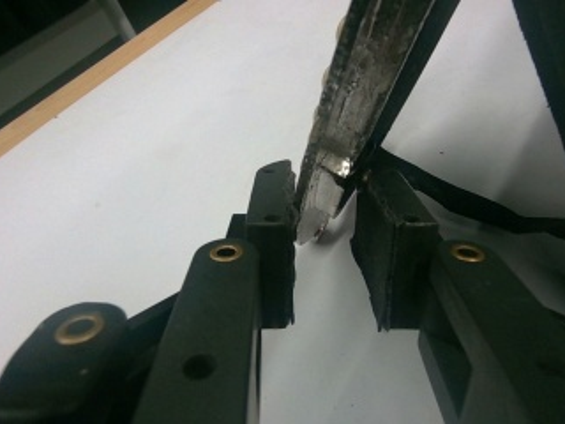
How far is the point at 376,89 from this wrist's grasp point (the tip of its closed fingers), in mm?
37

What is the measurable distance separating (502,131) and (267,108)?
0.137 meters

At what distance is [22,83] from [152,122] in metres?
1.537

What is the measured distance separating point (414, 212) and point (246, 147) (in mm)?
157

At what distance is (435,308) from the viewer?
79 mm

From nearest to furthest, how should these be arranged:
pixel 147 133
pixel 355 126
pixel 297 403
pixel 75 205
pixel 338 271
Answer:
pixel 355 126 < pixel 297 403 < pixel 338 271 < pixel 75 205 < pixel 147 133

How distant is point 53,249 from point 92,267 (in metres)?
0.034

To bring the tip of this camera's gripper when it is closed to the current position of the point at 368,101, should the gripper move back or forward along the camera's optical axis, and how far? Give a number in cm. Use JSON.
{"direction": "back", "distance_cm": 2.7}

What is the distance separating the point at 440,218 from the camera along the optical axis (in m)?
0.160

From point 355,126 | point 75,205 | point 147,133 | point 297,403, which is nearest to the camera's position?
point 355,126

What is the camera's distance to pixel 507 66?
8.41 inches

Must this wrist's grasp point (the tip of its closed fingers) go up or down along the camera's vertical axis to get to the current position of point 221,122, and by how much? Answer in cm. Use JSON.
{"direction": "up", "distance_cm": 5.3}

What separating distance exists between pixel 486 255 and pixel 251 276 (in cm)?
4.7

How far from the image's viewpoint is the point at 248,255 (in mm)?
77

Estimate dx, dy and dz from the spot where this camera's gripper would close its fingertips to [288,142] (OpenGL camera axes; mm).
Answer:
(-6, 35, -112)

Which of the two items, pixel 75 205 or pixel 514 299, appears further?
pixel 75 205

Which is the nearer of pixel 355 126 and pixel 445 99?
pixel 355 126

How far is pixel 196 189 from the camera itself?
213mm

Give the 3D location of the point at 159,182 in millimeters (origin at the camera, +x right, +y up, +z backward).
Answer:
(-71, 17, -225)

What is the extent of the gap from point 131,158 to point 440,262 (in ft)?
0.727

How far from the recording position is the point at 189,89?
28.9 cm

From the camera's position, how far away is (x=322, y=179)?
0.314ft

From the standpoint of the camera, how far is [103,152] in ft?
0.862

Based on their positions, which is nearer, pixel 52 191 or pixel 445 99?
pixel 445 99

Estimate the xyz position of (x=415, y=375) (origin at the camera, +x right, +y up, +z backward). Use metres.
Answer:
(0.044, -0.054, -0.125)

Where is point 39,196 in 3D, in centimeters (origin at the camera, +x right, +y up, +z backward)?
(-15.3, 1.0, -24.9)

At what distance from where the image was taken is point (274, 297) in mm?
87
